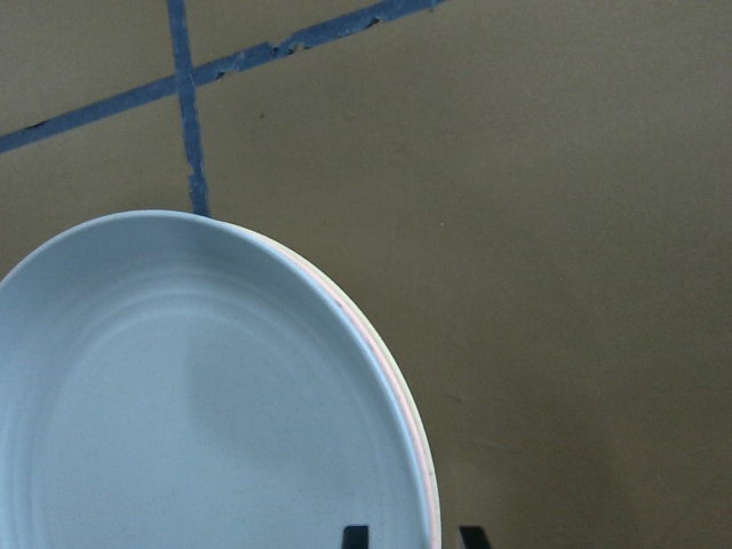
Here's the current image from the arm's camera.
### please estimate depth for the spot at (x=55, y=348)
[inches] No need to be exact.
I'd estimate 9 inches.

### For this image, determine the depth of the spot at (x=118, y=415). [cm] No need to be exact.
I'd say 23 centimeters.

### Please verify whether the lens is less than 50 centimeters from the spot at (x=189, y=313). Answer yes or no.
yes

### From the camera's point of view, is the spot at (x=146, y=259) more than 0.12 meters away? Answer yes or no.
yes

